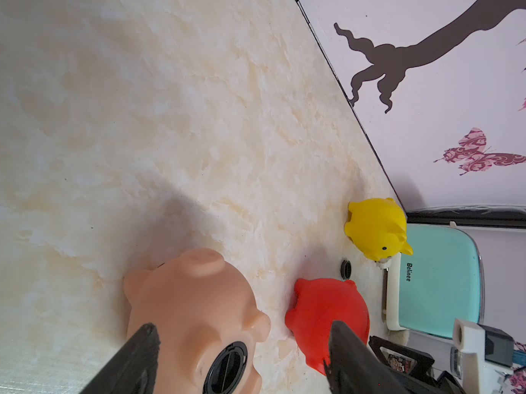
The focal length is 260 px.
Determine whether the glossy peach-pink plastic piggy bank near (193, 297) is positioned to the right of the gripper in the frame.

no

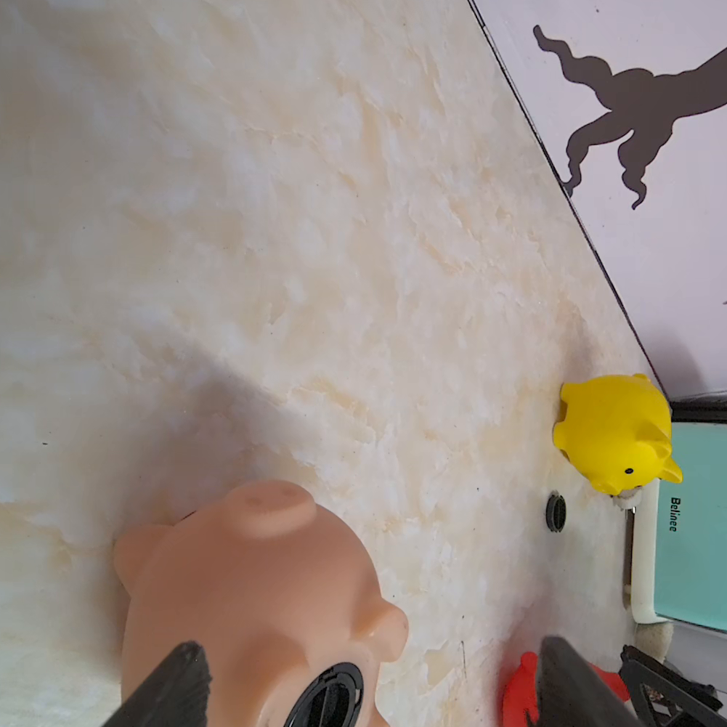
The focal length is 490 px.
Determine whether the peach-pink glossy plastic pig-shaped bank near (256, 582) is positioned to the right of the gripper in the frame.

no

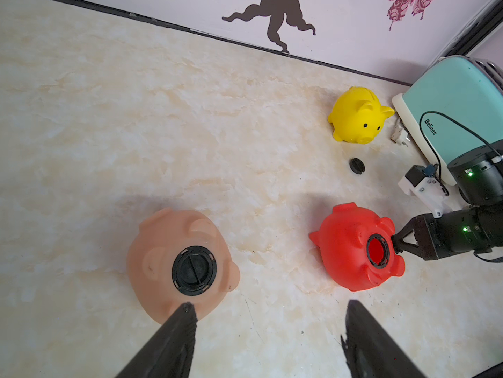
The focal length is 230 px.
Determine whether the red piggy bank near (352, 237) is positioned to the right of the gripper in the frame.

yes

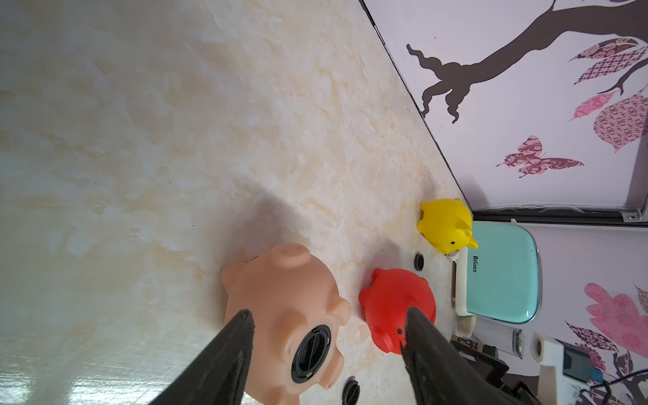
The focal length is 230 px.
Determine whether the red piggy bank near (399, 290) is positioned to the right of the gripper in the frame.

yes

